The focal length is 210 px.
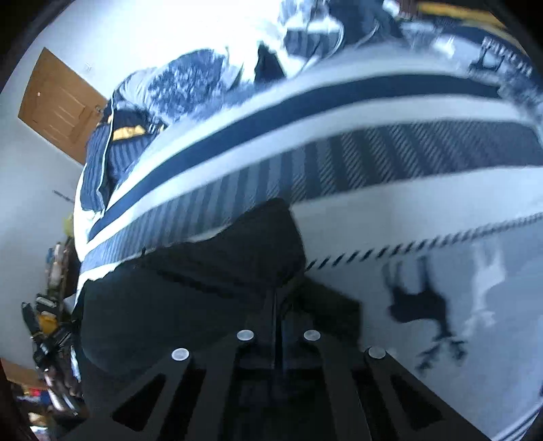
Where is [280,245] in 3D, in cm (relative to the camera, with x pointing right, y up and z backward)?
(0.5, -0.6, -19.3)

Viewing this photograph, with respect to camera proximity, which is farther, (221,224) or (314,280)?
(221,224)

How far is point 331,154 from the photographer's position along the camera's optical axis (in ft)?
0.783

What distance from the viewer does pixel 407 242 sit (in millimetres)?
163

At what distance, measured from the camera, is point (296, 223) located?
0.222 metres

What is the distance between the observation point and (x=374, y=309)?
0.506ft

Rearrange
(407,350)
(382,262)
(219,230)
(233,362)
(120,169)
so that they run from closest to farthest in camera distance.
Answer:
1. (233,362)
2. (407,350)
3. (382,262)
4. (219,230)
5. (120,169)

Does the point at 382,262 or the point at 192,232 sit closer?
the point at 382,262

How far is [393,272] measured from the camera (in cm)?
15.9

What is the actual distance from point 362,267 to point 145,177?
609 mm

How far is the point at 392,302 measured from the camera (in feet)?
0.491

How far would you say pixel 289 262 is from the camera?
0.183 meters

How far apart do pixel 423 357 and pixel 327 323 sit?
0.306 ft

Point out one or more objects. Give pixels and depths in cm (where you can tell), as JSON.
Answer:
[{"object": "dark garment", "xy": [204, 282], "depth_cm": 16.9}, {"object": "wooden door", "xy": [58, 105]}, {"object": "blanket", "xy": [373, 112], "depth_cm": 23.6}, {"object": "white wall", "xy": [31, 204]}]

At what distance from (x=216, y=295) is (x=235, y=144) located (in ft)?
0.935

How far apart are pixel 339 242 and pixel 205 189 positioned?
0.238 meters

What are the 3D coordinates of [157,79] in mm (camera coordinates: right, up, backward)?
(-389, 532, -454)

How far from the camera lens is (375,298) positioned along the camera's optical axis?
0.158m
